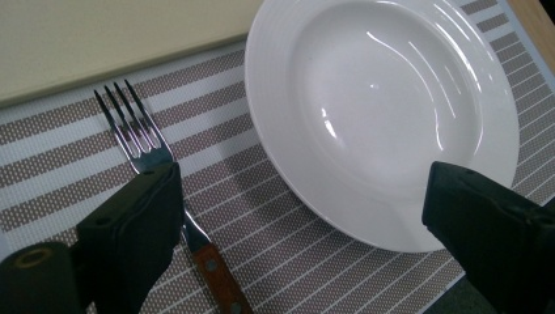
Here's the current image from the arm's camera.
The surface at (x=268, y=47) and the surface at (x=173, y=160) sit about 9.2 centimeters from each other.
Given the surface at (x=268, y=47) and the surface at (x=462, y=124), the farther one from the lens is the surface at (x=462, y=124).
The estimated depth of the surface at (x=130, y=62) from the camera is 17.6 centimeters.
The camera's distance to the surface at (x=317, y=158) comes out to 17.5 centimeters.
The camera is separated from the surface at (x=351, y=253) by 19.1 centimeters.
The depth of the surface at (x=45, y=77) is 16.5 centimeters.
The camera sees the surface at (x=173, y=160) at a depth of 17.4 centimeters.
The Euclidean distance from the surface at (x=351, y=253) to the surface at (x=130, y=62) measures 18.9 centimeters.
